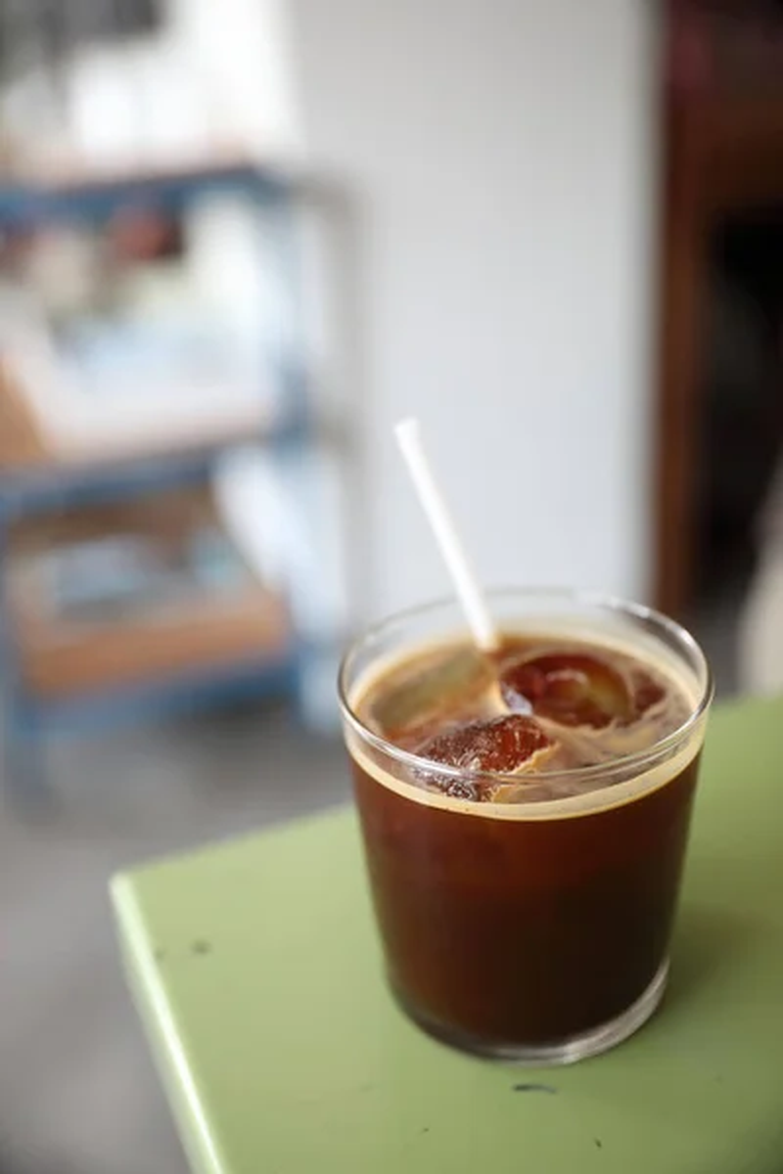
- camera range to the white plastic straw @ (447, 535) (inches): 19
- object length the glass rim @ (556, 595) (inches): 3
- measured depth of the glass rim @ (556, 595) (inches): 20
